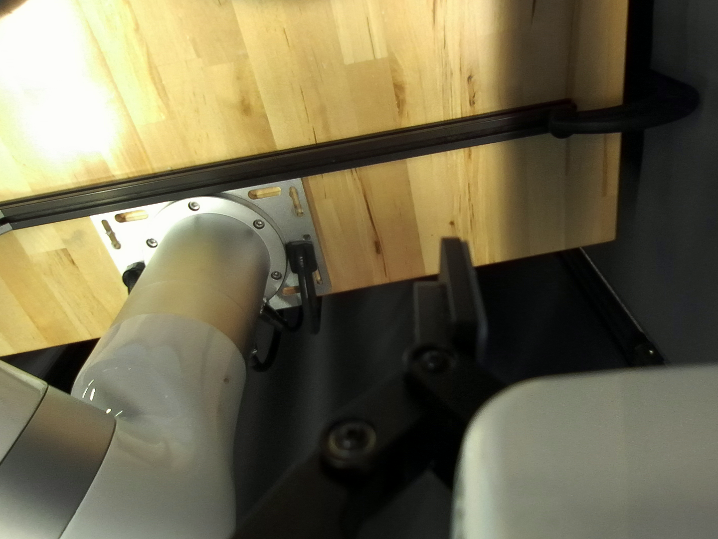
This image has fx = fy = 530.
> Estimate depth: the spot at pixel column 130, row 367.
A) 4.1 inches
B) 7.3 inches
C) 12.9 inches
C)
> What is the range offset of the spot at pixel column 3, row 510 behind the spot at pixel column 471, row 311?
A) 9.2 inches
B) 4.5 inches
B)
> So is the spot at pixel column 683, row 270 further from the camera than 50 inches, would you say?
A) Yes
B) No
B)
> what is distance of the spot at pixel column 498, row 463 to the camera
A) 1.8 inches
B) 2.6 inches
B)
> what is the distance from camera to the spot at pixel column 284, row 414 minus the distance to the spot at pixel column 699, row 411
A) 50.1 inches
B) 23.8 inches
B)
